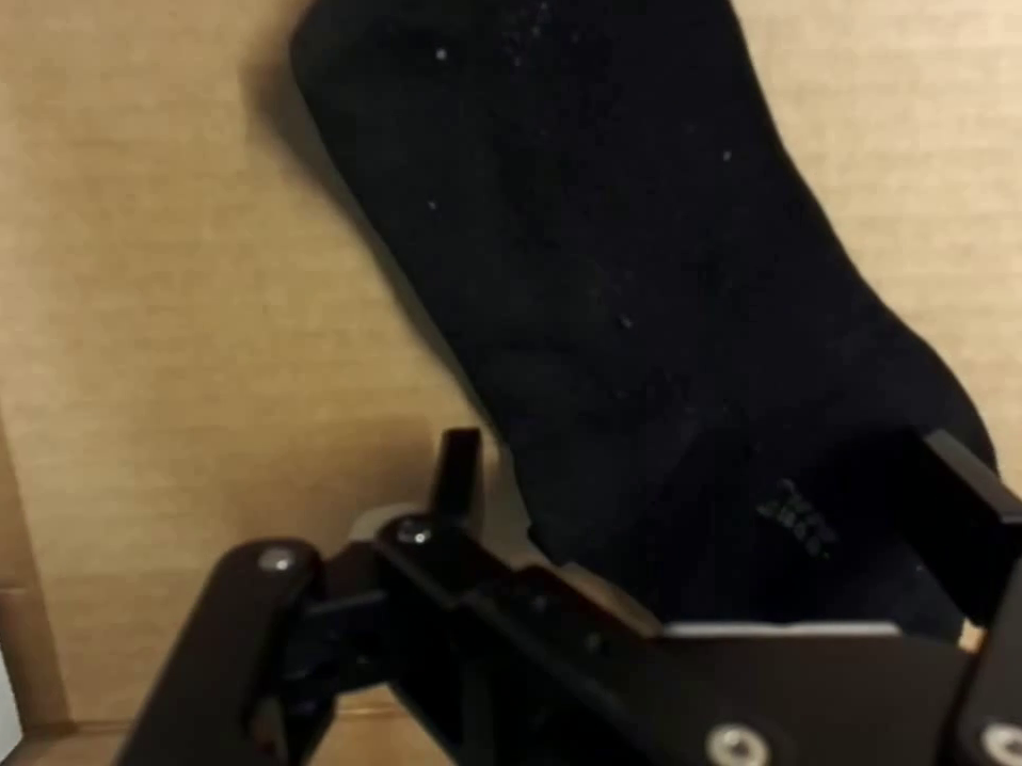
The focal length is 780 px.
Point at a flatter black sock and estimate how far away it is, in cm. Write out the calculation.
Location: (688, 356)
Opposite edges: (482, 399), (824, 215)
Size in the image = √((824 - 482)² + (399 - 215)²) = 388 px
Physical size ≈ 7.9 cm
Distance = focal length × physical size / size in the image = 780 × 7.9 / 388 = 15.9 cm
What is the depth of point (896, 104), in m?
0.157
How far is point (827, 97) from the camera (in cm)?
15.6
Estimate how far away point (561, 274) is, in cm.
15.5
